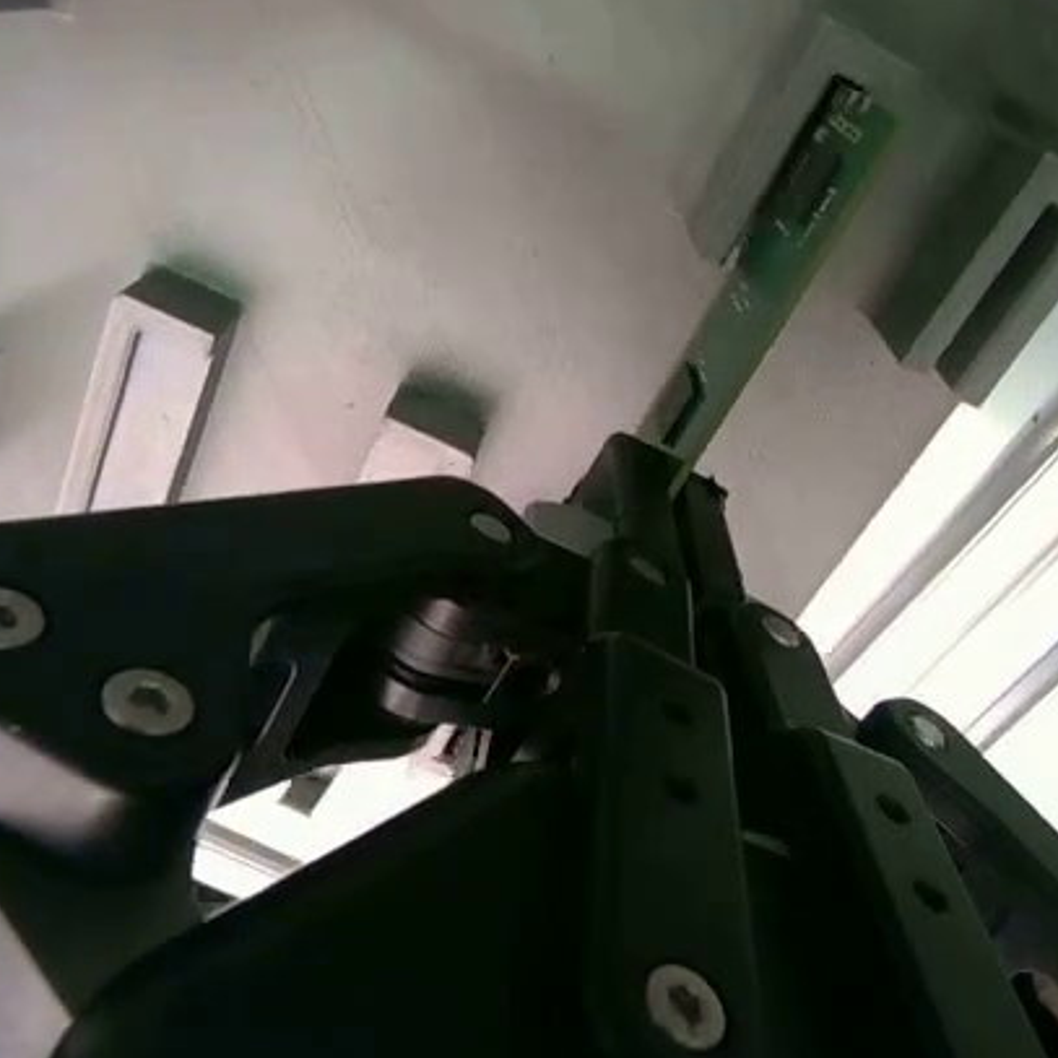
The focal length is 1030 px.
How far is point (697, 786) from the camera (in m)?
0.084
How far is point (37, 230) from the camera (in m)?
0.172
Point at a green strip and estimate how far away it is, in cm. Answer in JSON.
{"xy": [822, 180], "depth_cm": 14.8}
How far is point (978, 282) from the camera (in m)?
0.153
